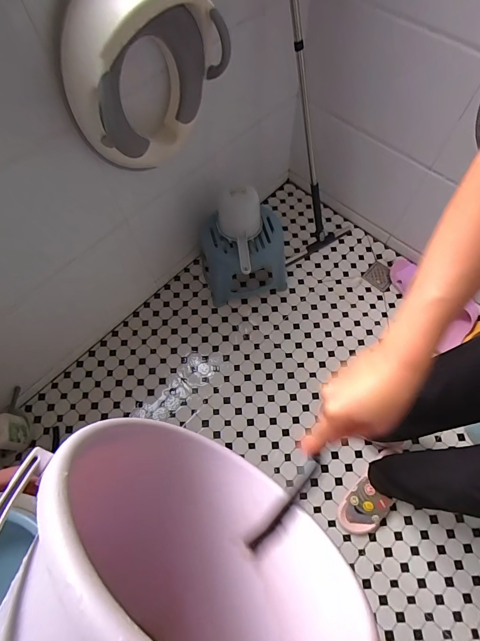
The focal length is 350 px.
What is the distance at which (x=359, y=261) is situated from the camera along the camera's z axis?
4.418ft

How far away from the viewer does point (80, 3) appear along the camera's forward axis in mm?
546

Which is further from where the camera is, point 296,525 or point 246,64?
point 246,64

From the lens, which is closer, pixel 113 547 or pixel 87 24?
pixel 113 547

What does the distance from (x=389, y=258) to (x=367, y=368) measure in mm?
1159

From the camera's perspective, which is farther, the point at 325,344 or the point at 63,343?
the point at 63,343

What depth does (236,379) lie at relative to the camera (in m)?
0.52

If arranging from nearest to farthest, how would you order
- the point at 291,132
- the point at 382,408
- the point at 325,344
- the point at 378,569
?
the point at 382,408, the point at 325,344, the point at 378,569, the point at 291,132

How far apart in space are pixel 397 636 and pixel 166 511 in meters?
0.30

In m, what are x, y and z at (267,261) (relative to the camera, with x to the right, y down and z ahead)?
(0.089, -0.194, 1.136)

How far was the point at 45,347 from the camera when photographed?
1.10 metres

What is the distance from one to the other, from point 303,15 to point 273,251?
65.0 cm

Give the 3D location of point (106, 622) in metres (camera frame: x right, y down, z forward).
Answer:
(-0.060, 0.136, 0.156)

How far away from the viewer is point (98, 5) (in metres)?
0.56

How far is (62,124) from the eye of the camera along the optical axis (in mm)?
640

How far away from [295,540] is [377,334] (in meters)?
0.23

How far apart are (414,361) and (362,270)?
1.11 metres

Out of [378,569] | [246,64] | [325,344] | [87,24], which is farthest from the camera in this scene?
[246,64]

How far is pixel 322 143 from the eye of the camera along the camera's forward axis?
4.095 feet

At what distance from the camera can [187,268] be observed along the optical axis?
1.33 metres

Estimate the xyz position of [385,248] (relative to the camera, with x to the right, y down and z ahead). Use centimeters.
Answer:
(57.0, -28.2, 136.2)

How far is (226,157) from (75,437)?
3.566 ft

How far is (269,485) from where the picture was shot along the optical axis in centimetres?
39.0
